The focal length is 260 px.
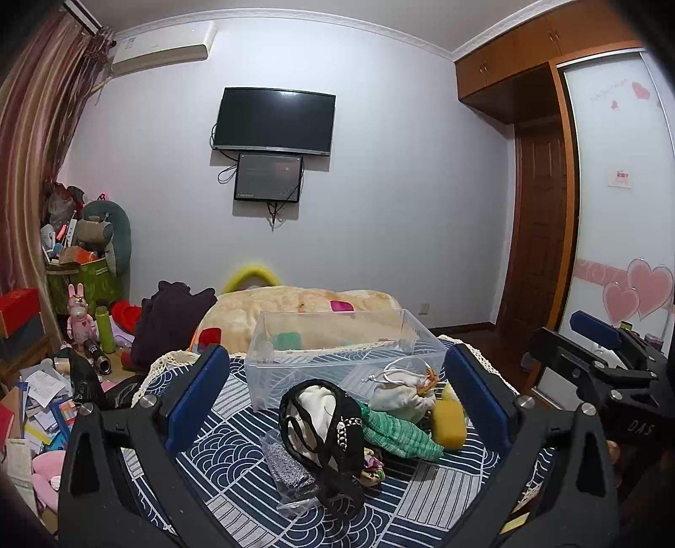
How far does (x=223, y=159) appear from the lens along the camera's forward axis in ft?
4.564

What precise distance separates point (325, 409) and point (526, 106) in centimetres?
244.3

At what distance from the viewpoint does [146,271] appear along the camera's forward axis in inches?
54.75

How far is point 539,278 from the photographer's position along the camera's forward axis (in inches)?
65.87

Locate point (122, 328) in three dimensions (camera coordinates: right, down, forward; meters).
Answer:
(-0.882, 0.227, 0.773)

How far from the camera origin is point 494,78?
1.235 meters

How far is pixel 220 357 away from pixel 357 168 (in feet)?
5.542

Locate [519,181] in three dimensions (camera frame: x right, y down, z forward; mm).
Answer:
(1668, -846, 1854)

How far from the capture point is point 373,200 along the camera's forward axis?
168.9cm

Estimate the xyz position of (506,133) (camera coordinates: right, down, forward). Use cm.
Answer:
(164.7, -136.3, 187.6)

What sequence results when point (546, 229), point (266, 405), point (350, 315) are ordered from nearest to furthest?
point (266, 405)
point (350, 315)
point (546, 229)

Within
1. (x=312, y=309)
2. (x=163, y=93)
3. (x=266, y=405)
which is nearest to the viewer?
(x=266, y=405)

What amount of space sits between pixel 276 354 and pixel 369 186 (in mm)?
1469

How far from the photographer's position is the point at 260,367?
268mm

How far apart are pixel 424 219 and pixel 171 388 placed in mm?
1923

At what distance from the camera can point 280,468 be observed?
18.9 centimetres

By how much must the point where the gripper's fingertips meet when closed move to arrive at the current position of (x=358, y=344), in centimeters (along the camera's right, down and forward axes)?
(3.8, 9.6, 33.3)

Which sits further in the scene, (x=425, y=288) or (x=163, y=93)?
(x=425, y=288)

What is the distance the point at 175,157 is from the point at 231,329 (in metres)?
1.311

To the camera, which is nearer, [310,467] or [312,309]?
[310,467]

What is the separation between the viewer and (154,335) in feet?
1.982

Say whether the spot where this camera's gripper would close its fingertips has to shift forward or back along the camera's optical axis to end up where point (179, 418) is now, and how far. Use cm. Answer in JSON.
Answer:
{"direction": "back", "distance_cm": 6.8}

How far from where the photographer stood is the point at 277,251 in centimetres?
160.6

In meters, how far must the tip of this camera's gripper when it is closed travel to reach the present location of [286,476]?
0.163

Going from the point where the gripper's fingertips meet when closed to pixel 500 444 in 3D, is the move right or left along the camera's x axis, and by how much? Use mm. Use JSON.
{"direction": "right", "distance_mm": 54}

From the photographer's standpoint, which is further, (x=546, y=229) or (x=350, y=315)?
(x=546, y=229)

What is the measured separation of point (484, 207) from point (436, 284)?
82.6cm
